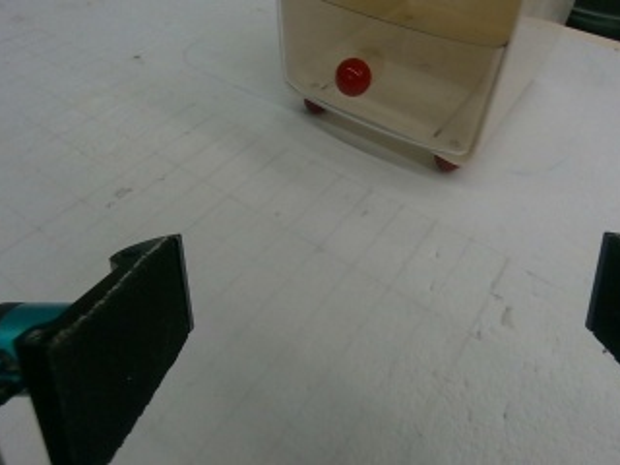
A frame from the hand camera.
3D dist pixel (241, 229) to pixel (169, 386) = 7.9cm
distant one of pixel (157, 357), pixel (183, 402) = pixel (183, 402)
range delta pixel (64, 154) minus pixel (194, 429) = 9.9cm
pixel (14, 436) observed depth = 15.0cm
pixel (241, 229) distance from viewpoint = 21.0cm
camera range to pixel (169, 386) = 16.0cm
measured distance pixel (64, 154) to pixel (14, 436) = 15.7cm
